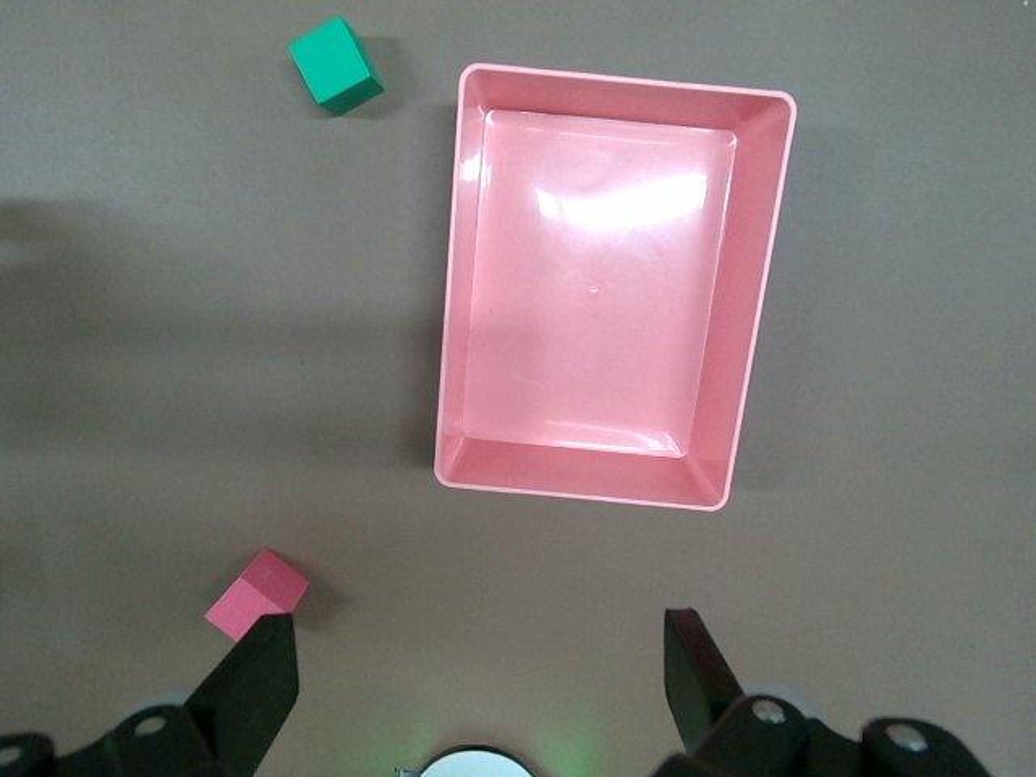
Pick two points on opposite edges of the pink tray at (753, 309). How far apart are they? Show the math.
Actual size ≈ 32.6 cm
Edge pixels: (589, 499), (629, 80)
Size in the image = √((629 - 589)² + (499 - 80)²) = 421 px
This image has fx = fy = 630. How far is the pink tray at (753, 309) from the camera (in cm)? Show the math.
Depth = focal length · actual size / size in the image = 630 · 32.6 / 421 = 48.8 cm
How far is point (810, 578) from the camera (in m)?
0.634
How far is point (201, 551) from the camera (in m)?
0.647
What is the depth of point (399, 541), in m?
0.639
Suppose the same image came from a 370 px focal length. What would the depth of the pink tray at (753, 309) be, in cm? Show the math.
Depth = focal length · actual size / size in the image = 370 · 32.6 / 421 = 28.7 cm
